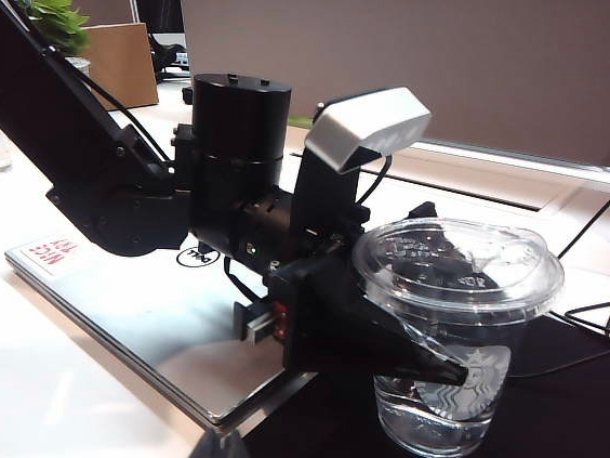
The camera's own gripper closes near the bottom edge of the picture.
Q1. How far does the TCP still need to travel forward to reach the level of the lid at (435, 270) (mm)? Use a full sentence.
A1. Depth-wise, along the approach, the lid at (435, 270) lies in front of the fingers by 127 mm.

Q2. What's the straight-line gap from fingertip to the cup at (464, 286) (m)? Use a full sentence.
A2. The straight-line distance between the gripper tips and the cup at (464, 286) is 0.149 m.

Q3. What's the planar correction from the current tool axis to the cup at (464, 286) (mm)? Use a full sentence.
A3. In the gripper's own frame, pointing the fingers straight at the cup at (464, 286) calls for a shift of 90 mm right and 39 mm down.

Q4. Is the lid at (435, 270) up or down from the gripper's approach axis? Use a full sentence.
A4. To aim directly at the lid at (435, 270), the end effector must shift, in its own frame, down.

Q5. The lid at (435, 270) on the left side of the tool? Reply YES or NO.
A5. NO

